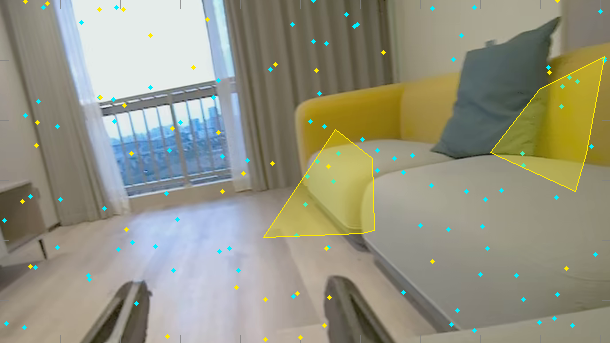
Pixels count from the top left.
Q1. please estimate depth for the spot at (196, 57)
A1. 3.80 m

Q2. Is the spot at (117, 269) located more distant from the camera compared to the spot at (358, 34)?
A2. no

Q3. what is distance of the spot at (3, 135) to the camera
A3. 2.83 m

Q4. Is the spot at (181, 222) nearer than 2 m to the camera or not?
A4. no

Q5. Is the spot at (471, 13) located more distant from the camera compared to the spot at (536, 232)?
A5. yes

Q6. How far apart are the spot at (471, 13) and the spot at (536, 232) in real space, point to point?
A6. 2.10 m

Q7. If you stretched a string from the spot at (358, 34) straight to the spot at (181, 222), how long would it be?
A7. 2.12 m

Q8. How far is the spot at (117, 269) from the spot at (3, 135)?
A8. 1.58 m

